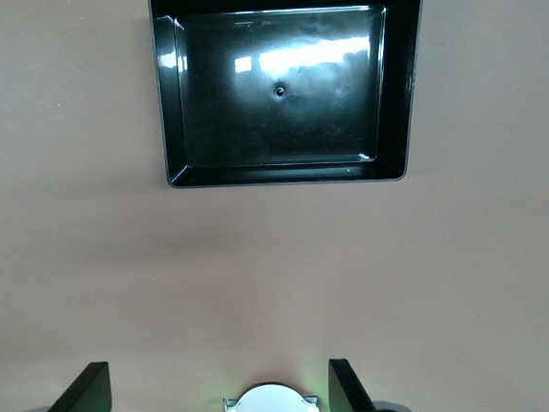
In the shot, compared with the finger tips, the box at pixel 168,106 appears higher.
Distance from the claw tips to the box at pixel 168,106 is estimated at 44.3 centimeters.
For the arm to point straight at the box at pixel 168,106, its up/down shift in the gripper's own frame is 19.5 centimeters up.
